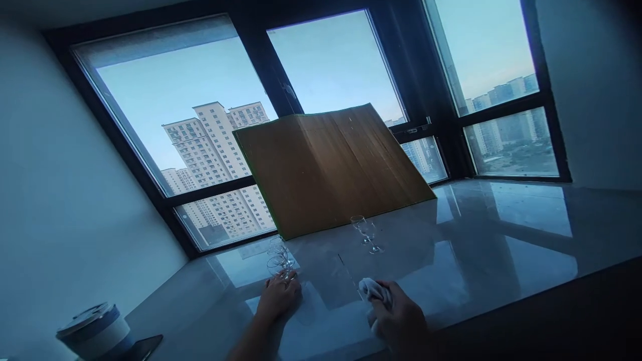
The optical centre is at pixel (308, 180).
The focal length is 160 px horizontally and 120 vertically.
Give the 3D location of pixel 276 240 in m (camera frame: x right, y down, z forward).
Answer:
(-0.165, 0.410, 0.804)

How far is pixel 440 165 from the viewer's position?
3.452 feet

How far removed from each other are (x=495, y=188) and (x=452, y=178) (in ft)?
0.69

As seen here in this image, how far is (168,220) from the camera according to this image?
36.67 inches

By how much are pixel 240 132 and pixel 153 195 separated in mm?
697

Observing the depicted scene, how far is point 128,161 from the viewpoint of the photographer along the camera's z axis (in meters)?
0.85

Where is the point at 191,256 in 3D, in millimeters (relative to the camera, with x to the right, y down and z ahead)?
(-707, 609, 943)

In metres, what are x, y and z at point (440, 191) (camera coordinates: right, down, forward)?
(0.944, 0.095, 1.113)

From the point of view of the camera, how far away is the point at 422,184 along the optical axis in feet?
2.77

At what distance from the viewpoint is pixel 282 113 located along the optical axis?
85.7 cm

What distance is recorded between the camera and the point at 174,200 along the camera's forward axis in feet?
3.00

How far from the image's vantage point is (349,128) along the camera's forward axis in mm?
898

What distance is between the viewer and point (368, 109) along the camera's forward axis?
3.091ft

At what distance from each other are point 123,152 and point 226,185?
1.940ft

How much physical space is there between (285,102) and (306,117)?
0.481 feet

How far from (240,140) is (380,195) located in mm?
843

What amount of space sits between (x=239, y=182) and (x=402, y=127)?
1.08 metres

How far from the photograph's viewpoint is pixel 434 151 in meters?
1.04
